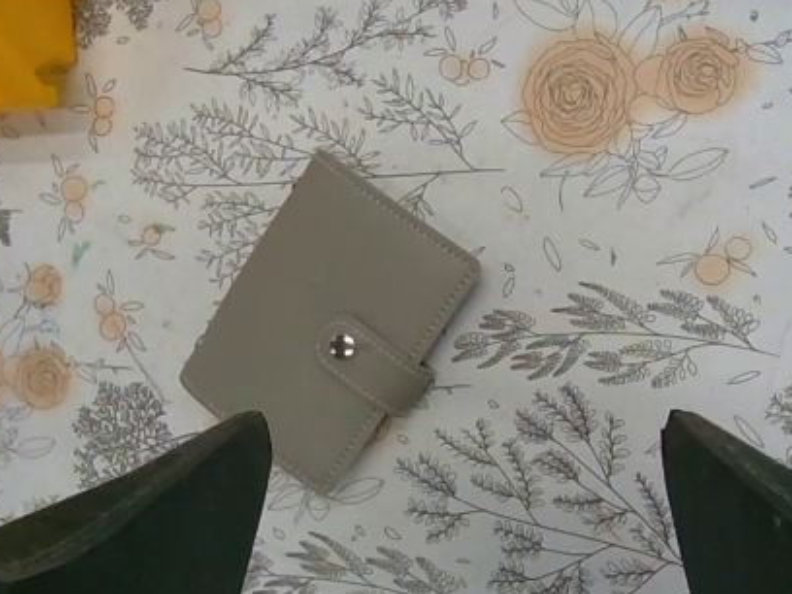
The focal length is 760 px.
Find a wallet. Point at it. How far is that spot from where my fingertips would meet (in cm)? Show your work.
Where the fingertips would meet: at (463, 433), depth ≈ 14.9 cm
Wallet: at (329, 319), depth ≈ 27.7 cm
Ahead = object depth − fingertip depth = 27.7 − 14.9 = 12.8 cm
Right of the fingertips ≈ -5.0 cm
Down from the fingertips ≈ -2.4 cm
Straight-line distance = √(ahead² + right² + down²) = √(12.8² + (-5.0)² + (-2.4)²) = 13.9 cm
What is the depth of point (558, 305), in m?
0.275
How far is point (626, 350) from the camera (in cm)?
27.0
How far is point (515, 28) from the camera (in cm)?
27.6
